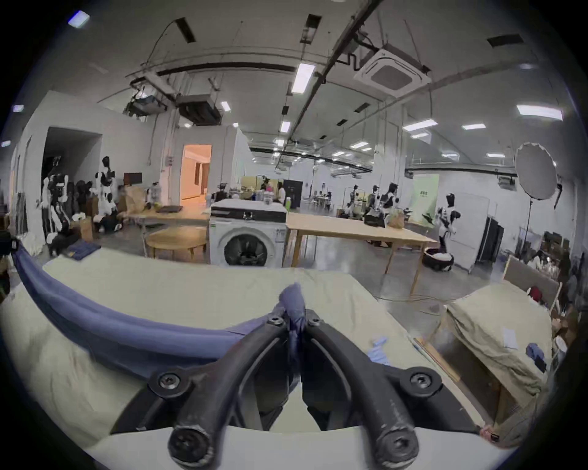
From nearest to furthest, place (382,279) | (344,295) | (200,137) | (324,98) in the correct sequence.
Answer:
(344,295)
(382,279)
(200,137)
(324,98)

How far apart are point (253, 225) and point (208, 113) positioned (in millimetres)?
5109

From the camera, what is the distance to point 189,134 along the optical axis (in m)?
4.781

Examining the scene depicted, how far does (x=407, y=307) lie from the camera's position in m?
1.535

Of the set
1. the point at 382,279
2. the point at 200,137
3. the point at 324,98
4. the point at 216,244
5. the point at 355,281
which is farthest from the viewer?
the point at 324,98

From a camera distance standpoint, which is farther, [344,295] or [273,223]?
[273,223]

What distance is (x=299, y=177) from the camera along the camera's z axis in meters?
7.859

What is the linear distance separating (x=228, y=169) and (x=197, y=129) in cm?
201.6

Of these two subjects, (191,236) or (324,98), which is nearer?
(191,236)

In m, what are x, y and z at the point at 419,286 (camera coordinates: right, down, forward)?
(1.780, 0.733, 1.995)

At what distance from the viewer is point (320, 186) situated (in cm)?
760.4

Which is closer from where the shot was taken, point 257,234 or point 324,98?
point 257,234

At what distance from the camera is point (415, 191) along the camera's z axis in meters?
4.112

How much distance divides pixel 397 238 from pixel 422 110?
6830 mm

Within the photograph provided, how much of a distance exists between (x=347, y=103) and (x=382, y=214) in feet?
17.709

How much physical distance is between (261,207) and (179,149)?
19.377 feet

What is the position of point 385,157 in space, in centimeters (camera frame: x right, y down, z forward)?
(328.1, -280.0, 534.4)

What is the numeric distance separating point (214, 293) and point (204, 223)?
0.831m

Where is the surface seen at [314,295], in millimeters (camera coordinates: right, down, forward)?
(89, 266, 736)

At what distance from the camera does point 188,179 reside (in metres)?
5.669

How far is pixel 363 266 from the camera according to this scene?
2582 mm

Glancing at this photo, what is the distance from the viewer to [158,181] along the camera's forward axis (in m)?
4.404

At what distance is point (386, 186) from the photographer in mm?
5594
